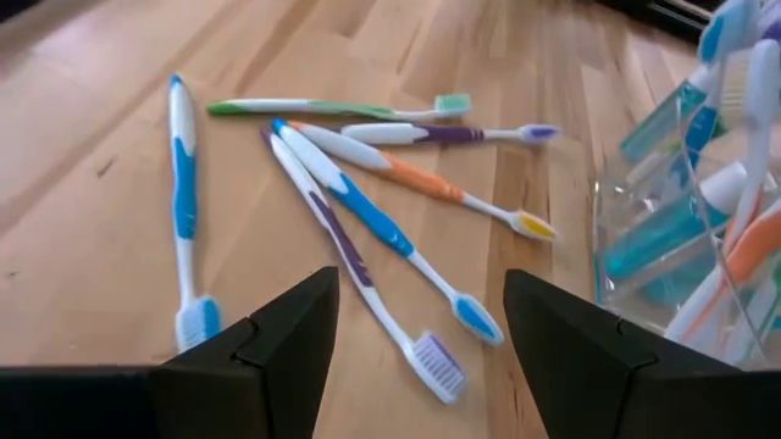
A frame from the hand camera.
Relative to where the jaws point in the wrist view, the blue-bristled toothbrush located at (470, 312) is 0.060 m down.
The three-part move needed to put the fingertips on the purple-and-white toothbrush located at (372, 133) is 0.024 m left, 0.021 m up and 0.171 m forward.
Ignoring sideways offset, the blue-bristled toothbrush located at (470, 312) is ahead of the fingertips along the gripper's axis by 0.082 m.
For the fingers to line up with the blue-bristled toothbrush located at (470, 312), the hand should shift 0.030 m right.
